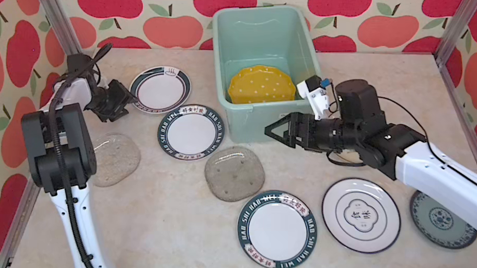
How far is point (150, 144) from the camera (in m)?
1.022
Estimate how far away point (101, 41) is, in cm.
124.3
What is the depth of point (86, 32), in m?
1.208
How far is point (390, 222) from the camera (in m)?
0.876
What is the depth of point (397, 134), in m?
0.615
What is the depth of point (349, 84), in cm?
67.0
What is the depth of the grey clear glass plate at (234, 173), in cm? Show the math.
Real size: about 14.9 cm
Edge pixels: (205, 173), (264, 173)
Size in pixels = 264 - 205 = 59 px
Focal length: about 380 px
Depth = focal length * real size / size in pixels = 380 * 14.9 / 59 = 96.0 cm
